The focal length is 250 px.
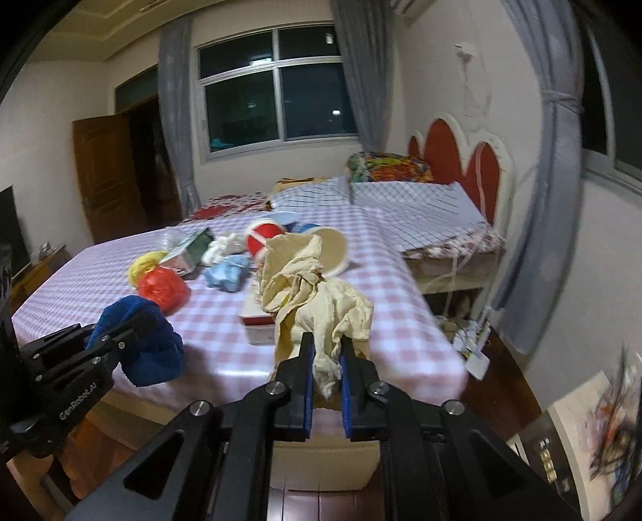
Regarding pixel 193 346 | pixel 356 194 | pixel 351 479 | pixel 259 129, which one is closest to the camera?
pixel 193 346

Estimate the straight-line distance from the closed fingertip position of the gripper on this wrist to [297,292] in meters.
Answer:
0.03

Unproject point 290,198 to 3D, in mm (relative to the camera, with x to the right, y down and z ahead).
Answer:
(-197, -456, 1398)

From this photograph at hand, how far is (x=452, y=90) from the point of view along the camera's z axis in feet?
3.39

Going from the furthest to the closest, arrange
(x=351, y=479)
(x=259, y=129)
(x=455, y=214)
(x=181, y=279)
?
(x=259, y=129) > (x=455, y=214) > (x=351, y=479) > (x=181, y=279)

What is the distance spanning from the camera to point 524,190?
715mm

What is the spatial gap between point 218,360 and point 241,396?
0.04m

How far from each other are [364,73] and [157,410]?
8.506 ft

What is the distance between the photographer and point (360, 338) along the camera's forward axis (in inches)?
4.42

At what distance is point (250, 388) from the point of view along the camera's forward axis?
0.19 metres

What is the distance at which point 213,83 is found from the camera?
175.2 cm

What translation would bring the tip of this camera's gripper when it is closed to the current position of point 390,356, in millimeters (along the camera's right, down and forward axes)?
(57, 34, 73)

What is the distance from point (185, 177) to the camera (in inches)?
81.71

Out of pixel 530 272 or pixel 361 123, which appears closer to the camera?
pixel 530 272

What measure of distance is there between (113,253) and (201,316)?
55.7cm

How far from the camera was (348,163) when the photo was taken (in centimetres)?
191.2

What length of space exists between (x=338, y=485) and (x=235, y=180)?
251.6cm

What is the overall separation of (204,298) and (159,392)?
5.57 inches

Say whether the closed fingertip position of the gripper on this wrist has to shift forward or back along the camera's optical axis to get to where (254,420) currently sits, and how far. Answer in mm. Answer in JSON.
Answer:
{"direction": "back", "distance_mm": 68}

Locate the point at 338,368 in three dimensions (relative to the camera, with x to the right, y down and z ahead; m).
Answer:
(0.007, 0.042, 0.105)

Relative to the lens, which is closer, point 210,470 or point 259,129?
point 210,470

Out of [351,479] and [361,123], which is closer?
[351,479]

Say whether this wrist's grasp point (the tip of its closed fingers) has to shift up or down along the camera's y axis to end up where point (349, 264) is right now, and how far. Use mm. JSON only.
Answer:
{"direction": "up", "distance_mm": 53}

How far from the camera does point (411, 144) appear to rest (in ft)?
6.06

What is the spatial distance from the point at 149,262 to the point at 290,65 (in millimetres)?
2492

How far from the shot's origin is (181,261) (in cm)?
33.5

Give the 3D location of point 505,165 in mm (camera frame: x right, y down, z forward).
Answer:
(792, -483, 771)
